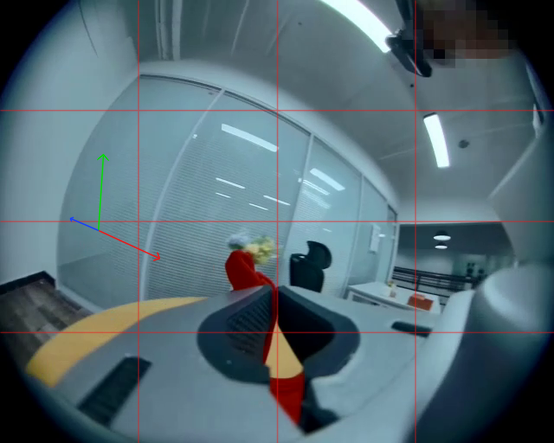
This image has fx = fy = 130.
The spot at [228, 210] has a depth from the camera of 0.97 m.
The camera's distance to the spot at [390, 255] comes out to 2.43 m.
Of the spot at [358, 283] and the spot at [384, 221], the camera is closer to the spot at [358, 283].
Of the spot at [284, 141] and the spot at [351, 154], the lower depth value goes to the spot at [284, 141].
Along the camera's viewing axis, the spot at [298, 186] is 1.25 m out.
